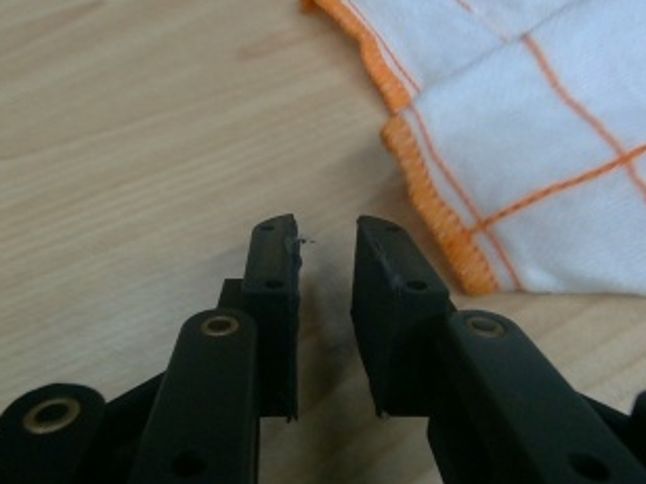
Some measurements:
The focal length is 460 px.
### What's the z-distance of point <82, 346> from the camera?
4.3 in

### Point <630, 281> closer than 2 in to the lens?
No

### Estimate the camera's range to point <131, 296>.
4.5 in

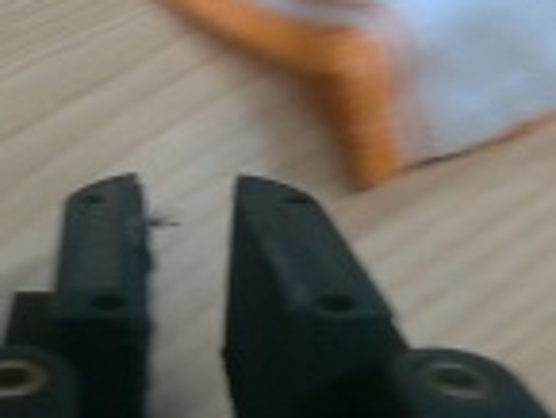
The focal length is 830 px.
### What's the z-distance of point <396, 101> from the camera?
5.8 in

### Point <404, 270> closer than 3.9 in to the lens?
No

### Estimate the camera's range to point <55, 212>.
5.2 in

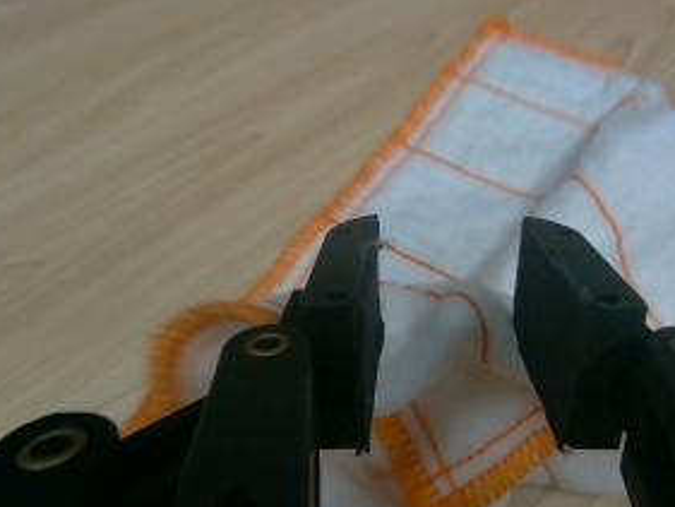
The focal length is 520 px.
### What's the z-distance of point <354, 347> from the camera?
3.0 in

### Point <22, 191> closer than 20 in to the lens?
Yes

### Estimate the camera's range to point <450, 154>.
7.9 in

